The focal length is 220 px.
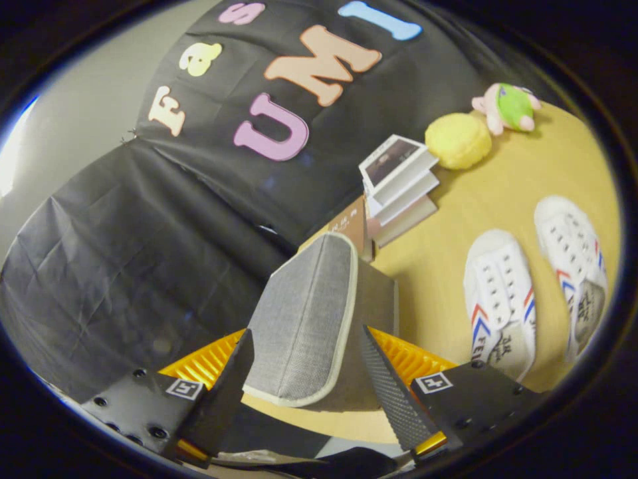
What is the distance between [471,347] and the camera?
0.193 m

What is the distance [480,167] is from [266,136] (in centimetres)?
82.2

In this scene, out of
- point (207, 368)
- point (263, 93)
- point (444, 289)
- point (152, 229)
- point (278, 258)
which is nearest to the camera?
point (207, 368)

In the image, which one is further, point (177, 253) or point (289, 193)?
point (289, 193)

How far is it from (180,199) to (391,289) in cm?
108.2

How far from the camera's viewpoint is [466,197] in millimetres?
360

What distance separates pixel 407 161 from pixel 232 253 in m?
0.881

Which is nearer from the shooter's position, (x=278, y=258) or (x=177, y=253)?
(x=177, y=253)

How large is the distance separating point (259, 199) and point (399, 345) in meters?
1.065

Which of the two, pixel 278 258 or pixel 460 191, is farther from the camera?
pixel 278 258

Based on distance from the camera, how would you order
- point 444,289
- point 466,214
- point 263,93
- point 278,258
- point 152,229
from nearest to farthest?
1. point 444,289
2. point 466,214
3. point 263,93
4. point 152,229
5. point 278,258

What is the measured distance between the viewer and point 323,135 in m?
0.802

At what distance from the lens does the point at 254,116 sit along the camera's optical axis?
0.768m

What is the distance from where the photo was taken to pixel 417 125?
2.221 ft

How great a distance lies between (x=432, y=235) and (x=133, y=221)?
1.127 meters

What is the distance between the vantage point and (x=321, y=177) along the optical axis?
946mm

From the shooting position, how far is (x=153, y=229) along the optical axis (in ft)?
2.565

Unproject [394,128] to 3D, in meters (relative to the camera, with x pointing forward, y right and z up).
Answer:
(0.714, 0.300, 0.501)

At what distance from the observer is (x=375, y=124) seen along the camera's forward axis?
0.721 m

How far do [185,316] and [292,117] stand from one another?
3.301 feet

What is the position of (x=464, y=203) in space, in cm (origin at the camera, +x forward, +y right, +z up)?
(35.9, 29.0, 8.5)

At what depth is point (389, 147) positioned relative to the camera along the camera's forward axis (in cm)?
57.8

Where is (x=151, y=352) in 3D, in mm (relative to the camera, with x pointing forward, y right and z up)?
(512, -606, -468)
